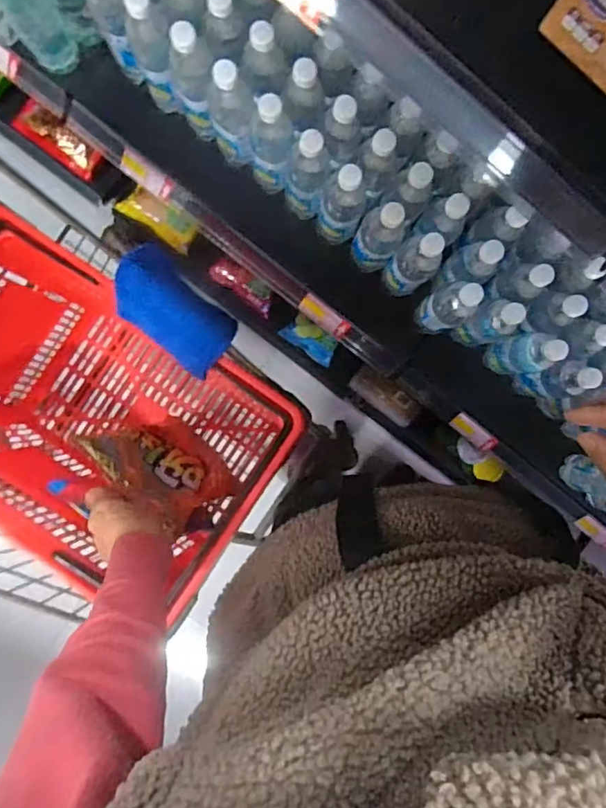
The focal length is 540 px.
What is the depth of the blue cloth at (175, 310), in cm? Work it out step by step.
Edge pixels: (118, 264), (226, 353)
Real span ≈ 16.2 cm
Span in pixels = √((226 - 118)² + (353 - 264)²) = 140 px
Distance from the camera = focal length × real span / span in pixels = 540 × 16.2 / 140 = 62.5 cm
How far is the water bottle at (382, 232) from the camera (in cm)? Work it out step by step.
Edge pixels: (401, 203), (357, 266)
Real span ≈ 11.4 cm
Span in pixels = √((401 - 357)² + (266 - 203)²) = 77 px
Distance from the camera = focal length × real span / span in pixels = 540 × 11.4 / 77 = 79.9 cm
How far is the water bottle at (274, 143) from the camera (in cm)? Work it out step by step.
Edge pixels: (271, 93), (271, 193)
Real span ≈ 14.4 cm
Span in pixels = 193 - 93 = 100 px
Distance from the camera = focal length × real span / span in pixels = 540 × 14.4 / 100 = 77.8 cm
